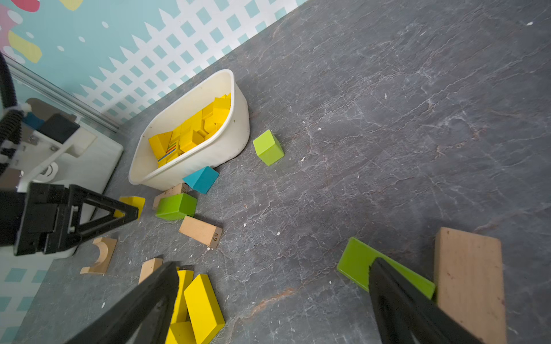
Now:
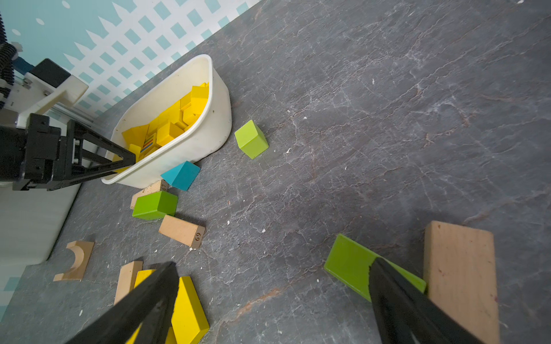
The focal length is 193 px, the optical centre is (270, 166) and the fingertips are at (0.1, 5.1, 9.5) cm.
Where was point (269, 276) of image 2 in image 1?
[283, 277]
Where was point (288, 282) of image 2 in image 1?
[301, 283]
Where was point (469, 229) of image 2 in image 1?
[478, 236]
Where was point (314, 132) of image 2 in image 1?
[328, 142]
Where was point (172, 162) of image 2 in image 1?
[193, 166]
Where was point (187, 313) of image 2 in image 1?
[205, 308]
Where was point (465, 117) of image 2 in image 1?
[475, 132]
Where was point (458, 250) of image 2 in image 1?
[466, 255]
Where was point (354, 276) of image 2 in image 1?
[365, 277]
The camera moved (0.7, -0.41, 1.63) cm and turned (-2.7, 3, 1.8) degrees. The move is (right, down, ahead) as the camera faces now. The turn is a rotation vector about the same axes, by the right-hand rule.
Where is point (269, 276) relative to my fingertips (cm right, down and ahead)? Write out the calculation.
In image 1: (283, 277)
Lens distortion: small, but non-square pixels can throw off triangulation
Depth ≈ 19.5 cm
Right of the camera ≈ -0.2 cm
Down from the camera ≈ 10.4 cm
Offset = (right, down, depth) − fingertips = (-0.2, 10.4, 19.5) − (0.1, 5.1, 9.5) = (-0.3, 5.3, 10.0) cm
Is that point where the fingertips would close? no
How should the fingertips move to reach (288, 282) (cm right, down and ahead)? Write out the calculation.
In image 1: (301, 283)
Lens distortion: small
Corrected for the turn = (301, 283) rotated by (2.7, -3, -1.8) degrees = (293, 269)
Parallax in y = 269 − 282 = -13 px
Pixels from centre = 269 − 166 = 103 px
Depth = (focal length × move down − pixels from centre × move ahead) / parallax = (193 × (-0.41) − 103 × 1.63) / (-13) = (-79.13 − 167.89) / (-13) = -247.02 / (-13) = 19.0 cm
Right of the camera ≈ 1.7 cm
Down from the camera ≈ 10.7 cm
Offset = (right, down, depth) − fingertips = (1.7, 10.7, 19.0) − (0.1, 5.1, 9.5) = (1.6, 5.6, 9.5) cm
Is that point where the fingertips would close? no
